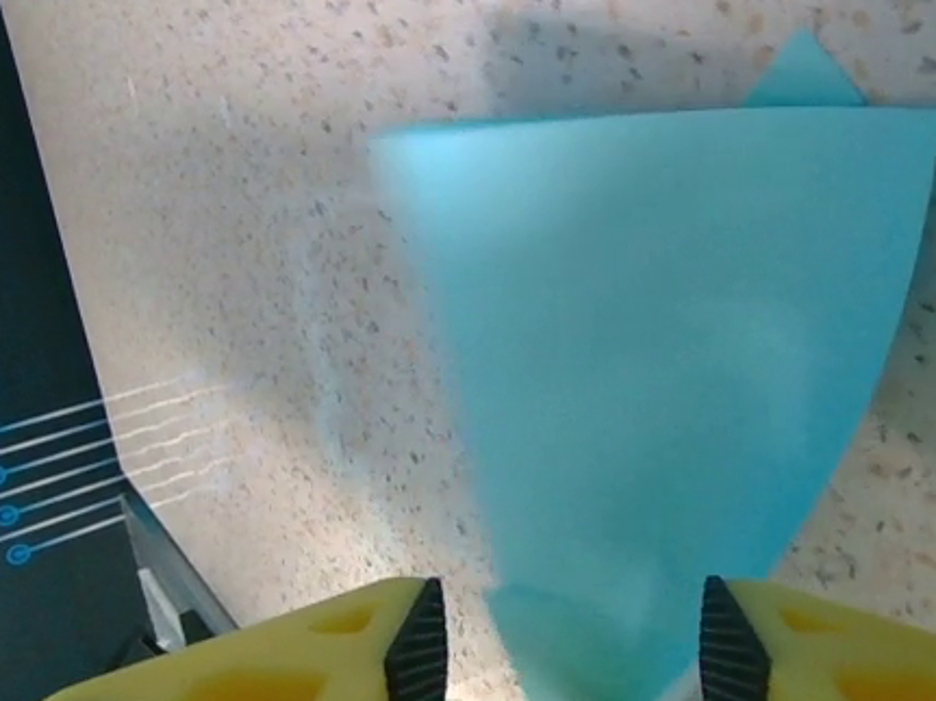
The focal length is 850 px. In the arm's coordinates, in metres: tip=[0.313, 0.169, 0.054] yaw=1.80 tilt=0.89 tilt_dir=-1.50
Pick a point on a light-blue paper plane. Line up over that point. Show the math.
Light-blue paper plane: at (667, 294)
Spot straight below the gripper: (817, 480)
Offset right in the picture ≈ -0.027 m
Offset up in the picture ≈ 0.022 m
Picture right, in the arm's axes = (cos(yaw), sin(yaw)) = (cos(1.80), sin(1.80)) = (-0.227, 0.974)
Picture up, in the arm's axes = (-sin(yaw), cos(yaw)) = (-0.974, -0.227)
Move = offset right × picture right + offset up × picture up = -0.027 × (-0.227, 0.974) + 0.022 × (-0.974, -0.227) = (-0.015, -0.031) m
Goal = tip + move = (0.313, 0.169) + (-0.015, -0.031) = (0.298, 0.138) m
Length of the move = √((-0.015)² + (-0.031)²) = 0.034 m
Lined up to begin with (within 0.02 m)? 0.034 ≥ 0.02, so no
